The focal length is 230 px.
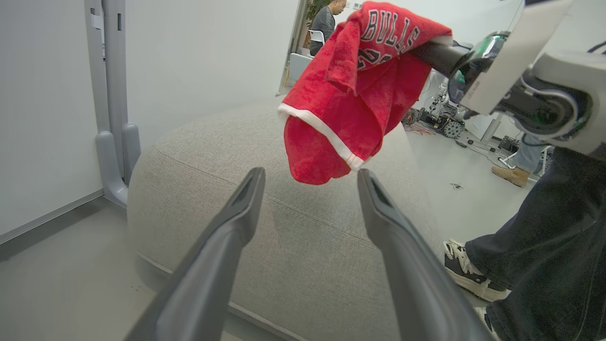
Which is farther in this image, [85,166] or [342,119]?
[85,166]

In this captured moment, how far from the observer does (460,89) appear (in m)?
0.198

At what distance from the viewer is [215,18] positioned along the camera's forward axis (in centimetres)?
73.2

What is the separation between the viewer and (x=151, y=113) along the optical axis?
2.117 ft

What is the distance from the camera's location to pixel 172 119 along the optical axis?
725 millimetres

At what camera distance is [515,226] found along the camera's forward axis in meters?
0.593

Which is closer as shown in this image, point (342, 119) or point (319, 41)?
point (342, 119)

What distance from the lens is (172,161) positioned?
1.200 feet

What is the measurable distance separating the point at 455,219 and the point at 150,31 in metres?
1.479

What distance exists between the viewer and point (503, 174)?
1951 millimetres

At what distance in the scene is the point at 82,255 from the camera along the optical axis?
0.488m

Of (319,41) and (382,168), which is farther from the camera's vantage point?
(319,41)

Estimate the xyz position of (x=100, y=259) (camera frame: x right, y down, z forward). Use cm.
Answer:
(-45.5, 21.8, 49.3)

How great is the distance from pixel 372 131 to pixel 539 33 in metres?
0.134

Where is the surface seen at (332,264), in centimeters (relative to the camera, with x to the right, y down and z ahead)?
(3.9, 13.9, 31.5)

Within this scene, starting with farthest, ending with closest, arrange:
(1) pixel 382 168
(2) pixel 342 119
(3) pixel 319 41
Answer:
(3) pixel 319 41, (1) pixel 382 168, (2) pixel 342 119

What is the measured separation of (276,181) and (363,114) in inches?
7.03

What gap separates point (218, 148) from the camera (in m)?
0.388

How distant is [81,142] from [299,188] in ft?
1.690

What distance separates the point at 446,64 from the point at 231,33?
0.829 m

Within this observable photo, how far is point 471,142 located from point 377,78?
3423 millimetres

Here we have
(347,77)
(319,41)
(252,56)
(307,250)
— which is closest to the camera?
(347,77)

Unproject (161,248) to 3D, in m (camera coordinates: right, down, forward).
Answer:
(-0.246, 0.150, 0.391)
